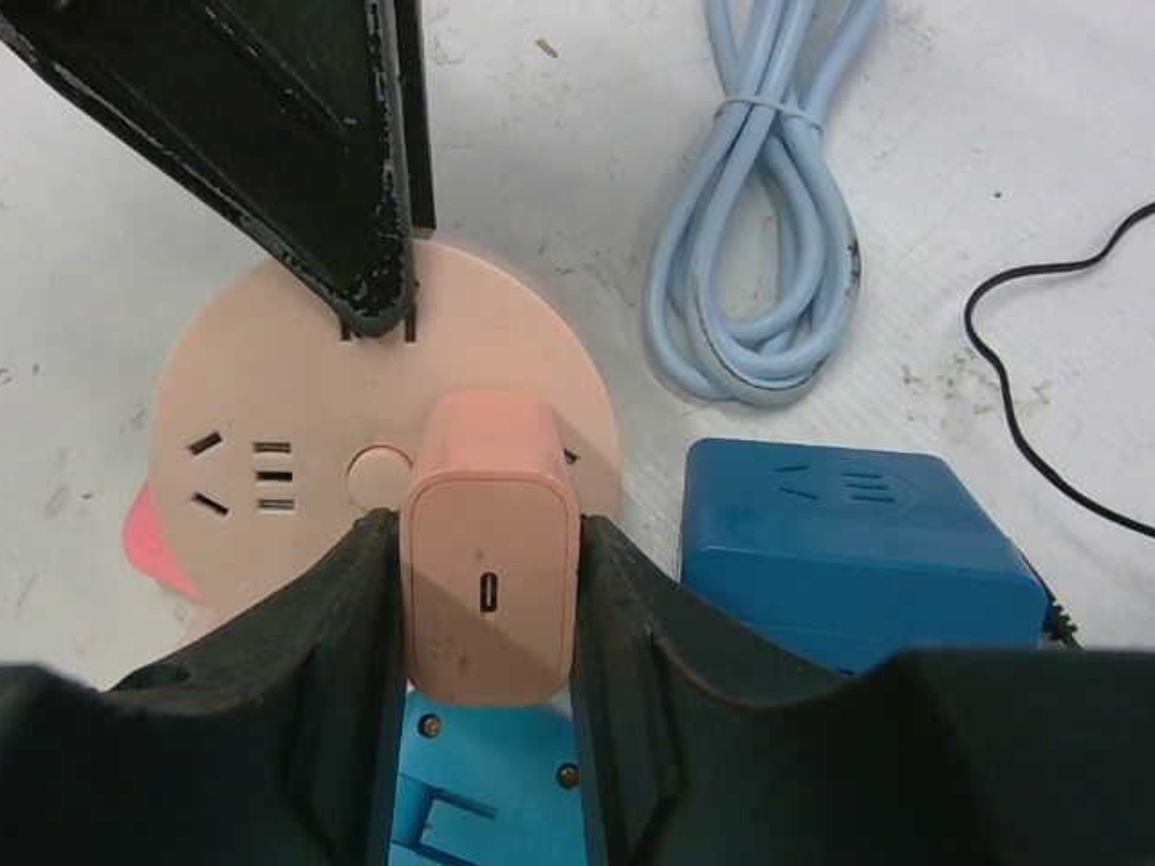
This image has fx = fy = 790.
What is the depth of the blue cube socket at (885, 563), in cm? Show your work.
Actual span ~ 5.7 cm
Opposite edges: (681, 547), (1032, 575)
Apparent span = sqrt((1032 - 681)**2 + (575 - 547)**2) = 352 px
Distance = focal length * actual span / apparent span = 790 * 5.7 / 352 = 12.8 cm
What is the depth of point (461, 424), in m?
0.14
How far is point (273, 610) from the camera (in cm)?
9.4
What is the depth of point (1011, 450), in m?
0.21
